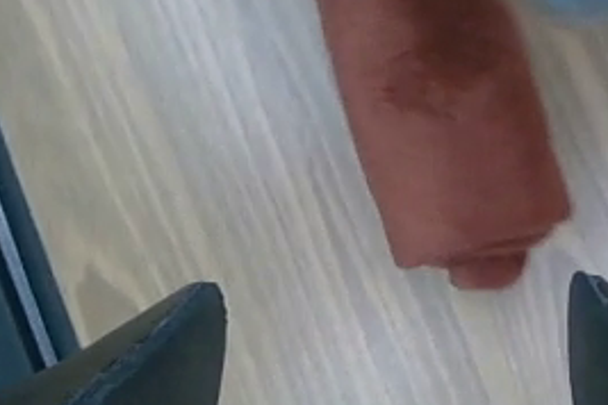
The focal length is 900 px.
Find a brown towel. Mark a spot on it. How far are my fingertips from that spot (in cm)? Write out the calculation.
Where the fingertips would meet: at (394, 298), depth: about 14.9 cm
Brown towel: at (429, 55), depth: about 27.3 cm
Forward = object depth - fingertip depth = 27.3 - 14.9 = 12.4 cm
Right of the fingertips: about 0.6 cm
Down from the fingertips: about -5.7 cm
Total distance = sqrt(forward^2 + right^2 + down^2) = sqrt(12.4^2 + 0.6^2 + (-5.7)^2) = 13.7 cm
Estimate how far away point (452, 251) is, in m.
0.27
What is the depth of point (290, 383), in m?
0.34
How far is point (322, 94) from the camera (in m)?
0.33
